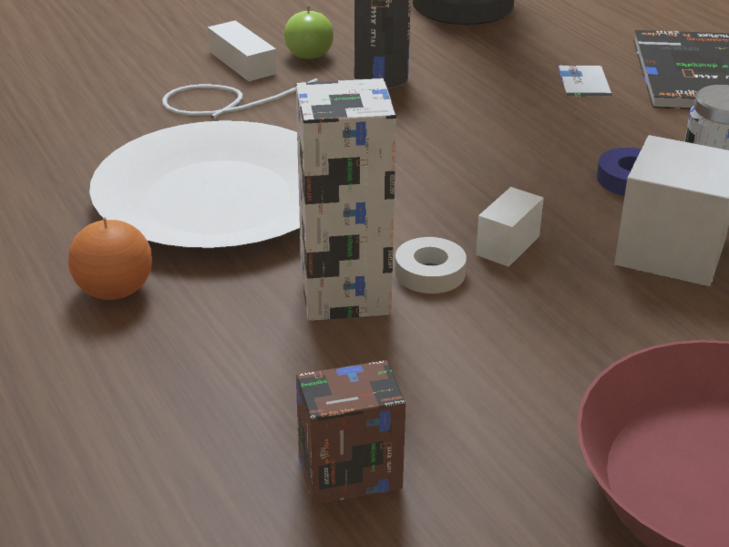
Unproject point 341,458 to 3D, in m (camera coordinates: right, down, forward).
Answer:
(-0.017, 0.131, 0.848)

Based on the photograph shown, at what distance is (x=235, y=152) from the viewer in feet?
4.221

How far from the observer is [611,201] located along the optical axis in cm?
122.3

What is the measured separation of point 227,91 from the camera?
1426 millimetres

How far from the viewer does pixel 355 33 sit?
1.409 m

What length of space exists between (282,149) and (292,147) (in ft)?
0.037

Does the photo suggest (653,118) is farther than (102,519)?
Yes

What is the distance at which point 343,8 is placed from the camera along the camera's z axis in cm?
164.1

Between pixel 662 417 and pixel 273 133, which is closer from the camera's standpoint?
pixel 662 417

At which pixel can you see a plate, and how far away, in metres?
(203, 184), 1.238 metres

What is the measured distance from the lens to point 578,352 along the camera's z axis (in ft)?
3.340

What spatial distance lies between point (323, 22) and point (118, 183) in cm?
39.3

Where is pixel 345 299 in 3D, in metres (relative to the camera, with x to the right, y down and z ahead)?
(-0.016, 0.023, 1.043)

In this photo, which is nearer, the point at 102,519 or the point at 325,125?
the point at 102,519

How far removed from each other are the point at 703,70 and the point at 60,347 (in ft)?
2.814

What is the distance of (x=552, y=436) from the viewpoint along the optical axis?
0.931 metres

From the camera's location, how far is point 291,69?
1478 mm

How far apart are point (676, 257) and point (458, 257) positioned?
200 millimetres
